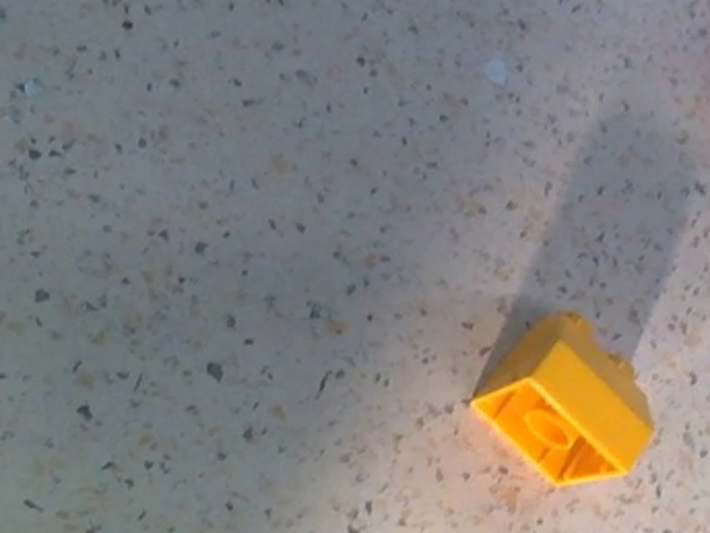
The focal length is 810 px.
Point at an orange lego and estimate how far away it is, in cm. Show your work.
Pixel: (562, 401)
Edge pixels: (513, 347), (629, 470)
Apparent span = √((629 − 513)² + (470 − 347)²) = 169 px
True span ≈ 4.1 cm
Distance = focal length × true span / apparent span = 810 × 4.1 / 169 = 19.7 cm
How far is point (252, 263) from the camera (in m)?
0.188
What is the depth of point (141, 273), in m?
0.178
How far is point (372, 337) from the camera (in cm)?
19.5
